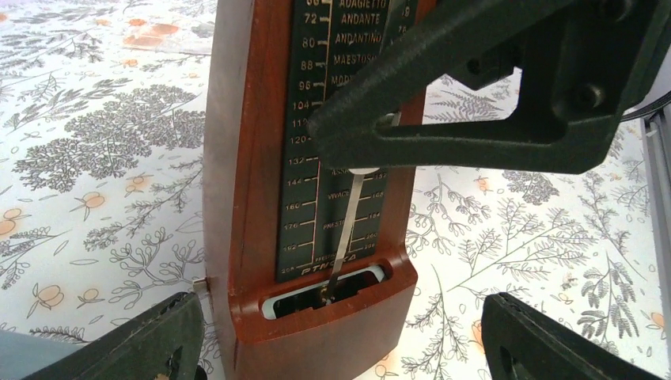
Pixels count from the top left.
what is distance of the spot at (482, 80) to the camera
Measure in cm. Roughly is fine. Reply in plain English.
Answer: Roughly 14 centimetres from the viewpoint.
distance from the spot at (472, 255) to the spot at (644, 218) (cm)? Roughly is fine. Reply in plain English.
Answer: I get 20 centimetres.
The spot at (594, 331) is how far from the camera (cm)? Roughly is fine. Reply in plain English.
Answer: Depth: 22 centimetres.
which is deeper the spot at (472, 255) or the spot at (306, 357)
Reply in plain English.
Answer: It's the spot at (472, 255).
How far is the spot at (644, 218) from where the picture was taken (cm)? Roughly is fine. Reply in plain English.
Answer: Depth: 31 centimetres.
Which is further into the scene, the spot at (642, 160) or the spot at (608, 139)? Reply in plain English.
Answer: The spot at (642, 160) is further.
The spot at (608, 139) and the spot at (642, 160): distance (cm)? Roughly is fine. Reply in plain English.
Answer: approx 40 centimetres
